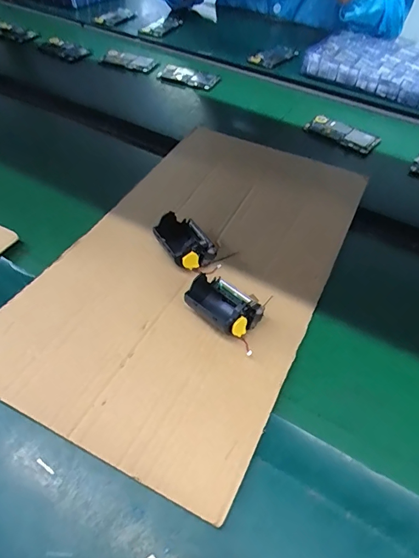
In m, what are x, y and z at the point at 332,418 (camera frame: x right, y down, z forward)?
(0.115, 0.131, 0.375)

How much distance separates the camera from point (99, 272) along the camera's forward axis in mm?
458

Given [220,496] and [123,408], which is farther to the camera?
[123,408]

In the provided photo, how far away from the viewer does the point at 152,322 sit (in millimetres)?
421

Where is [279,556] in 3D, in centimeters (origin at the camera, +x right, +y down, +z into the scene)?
(5.2, 20.5, 29.6)

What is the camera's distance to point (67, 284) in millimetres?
451

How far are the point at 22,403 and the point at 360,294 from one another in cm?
37.4

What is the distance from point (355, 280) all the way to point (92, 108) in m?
0.57

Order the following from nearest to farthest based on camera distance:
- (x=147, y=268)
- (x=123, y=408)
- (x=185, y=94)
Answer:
(x=123, y=408) < (x=147, y=268) < (x=185, y=94)

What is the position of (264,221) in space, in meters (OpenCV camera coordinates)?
(0.072, -0.077, 0.532)

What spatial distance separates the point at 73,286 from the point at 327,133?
501 millimetres

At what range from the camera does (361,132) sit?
2.259 ft

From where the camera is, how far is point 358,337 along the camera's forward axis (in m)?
0.44

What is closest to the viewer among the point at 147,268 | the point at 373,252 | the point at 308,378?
the point at 308,378

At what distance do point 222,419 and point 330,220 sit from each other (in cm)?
31.1

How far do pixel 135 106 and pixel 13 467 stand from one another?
0.67m

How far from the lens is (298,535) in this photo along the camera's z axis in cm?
30.5

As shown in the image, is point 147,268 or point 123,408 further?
point 147,268

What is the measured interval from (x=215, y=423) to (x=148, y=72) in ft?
2.30

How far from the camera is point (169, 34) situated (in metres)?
0.91

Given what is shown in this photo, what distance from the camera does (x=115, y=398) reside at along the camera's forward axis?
0.36 meters

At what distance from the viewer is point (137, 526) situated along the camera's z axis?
1.015 ft

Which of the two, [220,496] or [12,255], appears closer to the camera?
[220,496]
